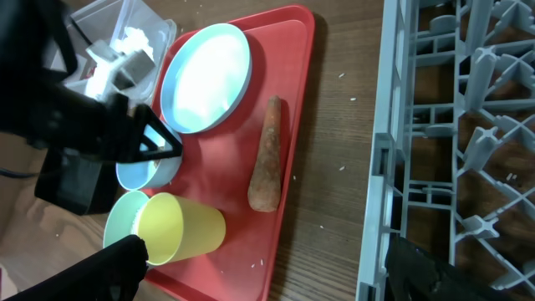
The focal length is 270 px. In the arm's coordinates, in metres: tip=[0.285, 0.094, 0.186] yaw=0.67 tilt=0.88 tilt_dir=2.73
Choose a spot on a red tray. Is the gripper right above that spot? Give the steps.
Red tray: at (216, 276)
Going straight down, the gripper lands at: (368, 243)
Error right in the picture ≈ -0.185 m
Error up in the picture ≈ -0.040 m
Picture right, in the arm's axes = (cos(yaw), sin(yaw)) = (cos(0.67), sin(0.67)) = (0.784, 0.621)
Picture up, in the arm's axes = (-sin(yaw), cos(yaw)) = (-0.621, 0.784)
Move = error right × picture right + error up × picture up = -0.185 × (0.784, 0.621) + (-0.040) × (-0.621, 0.784) = (-0.120, -0.146) m
New position = tip + move = (0.285, 0.094) + (-0.120, -0.146) = (0.165, -0.052) m
Distance to move = √((-0.120)² + (-0.146)²) = 0.189 m
Lined up (within 0.02 m)? 0.189 ≥ 0.02, so no
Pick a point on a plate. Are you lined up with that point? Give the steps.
Plate: at (206, 78)
Going straight down, the gripper lands at: (368, 243)
Error right in the picture ≈ -0.223 m
Error up in the picture ≈ 0.253 m
Picture right, in the arm's axes = (cos(yaw), sin(yaw)) = (cos(0.67), sin(0.67)) = (0.784, 0.621)
Picture up, in the arm's axes = (-sin(yaw), cos(yaw)) = (-0.621, 0.784)
Move = error right × picture right + error up × picture up = -0.223 × (0.784, 0.621) + 0.253 × (-0.621, 0.784) = (-0.332, 0.060) m
New position = tip + move = (0.285, 0.094) + (-0.332, 0.060) = (-0.047, 0.154) m
Distance to move = √((-0.332)² + 0.060²) = 0.337 m
Lined up (within 0.02 m)? 0.337 ≥ 0.02, so no
